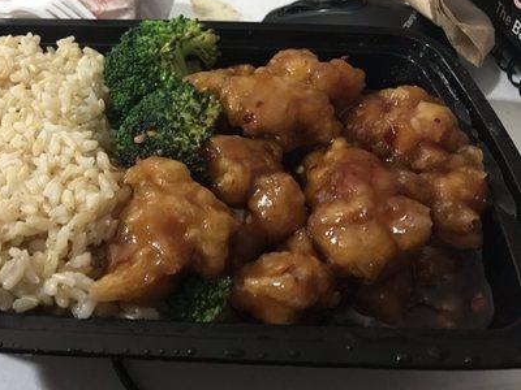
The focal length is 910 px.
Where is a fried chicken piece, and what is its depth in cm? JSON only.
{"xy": [427, 156], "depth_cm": 37.9}
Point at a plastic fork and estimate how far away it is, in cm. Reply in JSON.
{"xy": [4, 7], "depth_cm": 46.9}
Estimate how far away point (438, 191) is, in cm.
37.0
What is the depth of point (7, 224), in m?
0.355
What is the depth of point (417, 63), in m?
0.417
